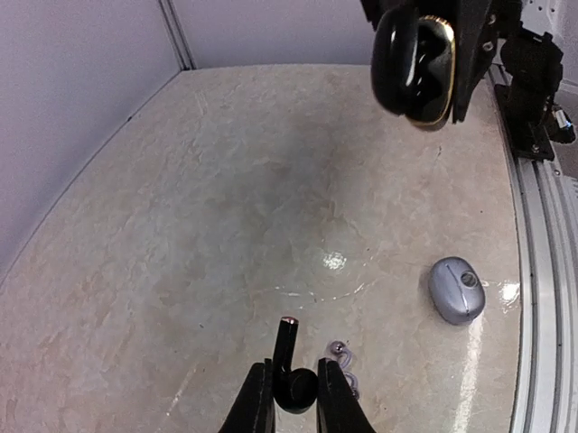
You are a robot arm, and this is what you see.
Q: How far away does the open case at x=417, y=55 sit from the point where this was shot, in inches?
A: 4.2
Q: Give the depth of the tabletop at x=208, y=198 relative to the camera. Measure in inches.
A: 15.9
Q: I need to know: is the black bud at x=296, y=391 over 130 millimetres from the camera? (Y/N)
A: N
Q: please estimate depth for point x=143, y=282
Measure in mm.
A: 338
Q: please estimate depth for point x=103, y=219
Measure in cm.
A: 42.1
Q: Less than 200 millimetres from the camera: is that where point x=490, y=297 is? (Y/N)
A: N
